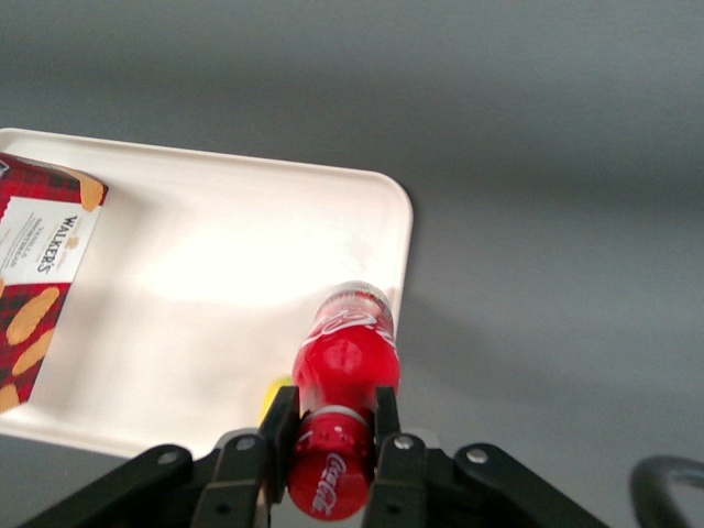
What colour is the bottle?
Red with white lettering
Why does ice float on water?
Ice is less dense than liquid water because its molecules are spaced further apart.
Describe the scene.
A black gripper is at a red Coca-Cola bottle near the edge of a pale tray. A Walkers package with a tartan pattern lies at the left of the tray, and a bit of something yellow shows beside the bottle. The surface around the tray is plain grey.
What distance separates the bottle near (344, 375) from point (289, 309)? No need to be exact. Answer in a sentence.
The direct distance between the bottle near (344, 375) and point (289, 309) works out to 20 centimetres.
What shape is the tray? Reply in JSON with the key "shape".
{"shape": "rectangle with rounded corners"}
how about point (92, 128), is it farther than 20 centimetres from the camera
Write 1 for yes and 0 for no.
1
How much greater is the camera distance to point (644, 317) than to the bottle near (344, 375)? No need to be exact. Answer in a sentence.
The offset in depth of point (644, 317) relative to the bottle near (344, 375) is 18 centimetres.
